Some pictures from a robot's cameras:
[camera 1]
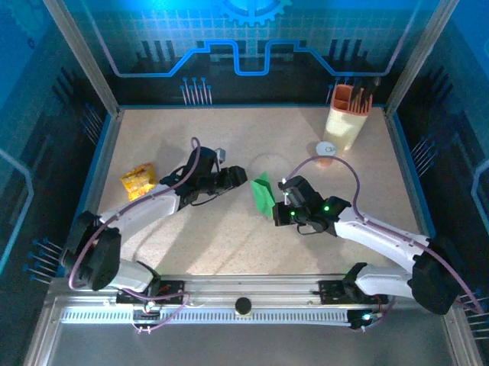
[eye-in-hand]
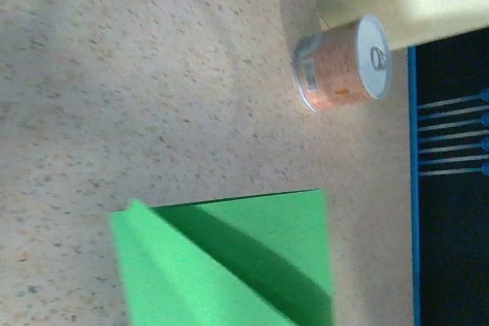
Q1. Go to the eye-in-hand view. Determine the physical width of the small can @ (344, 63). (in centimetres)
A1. About 9.5 centimetres.

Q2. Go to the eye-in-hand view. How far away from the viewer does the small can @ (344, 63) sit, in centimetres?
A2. Around 35.1 centimetres.

